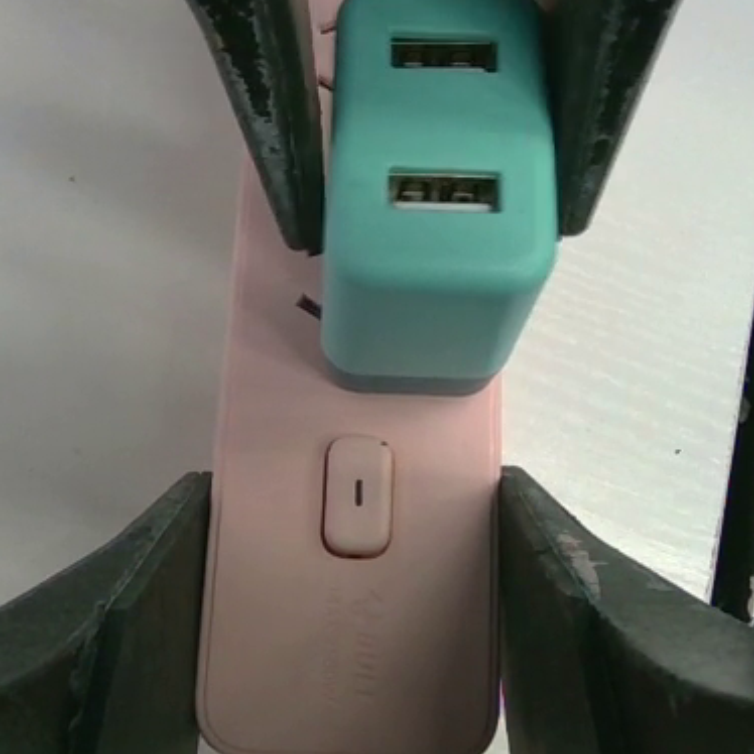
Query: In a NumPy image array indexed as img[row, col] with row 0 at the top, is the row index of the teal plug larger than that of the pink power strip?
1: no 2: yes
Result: 1
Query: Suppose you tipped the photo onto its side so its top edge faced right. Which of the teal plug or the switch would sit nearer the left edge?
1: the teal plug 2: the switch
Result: 2
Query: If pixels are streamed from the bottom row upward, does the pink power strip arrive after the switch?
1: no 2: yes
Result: 1
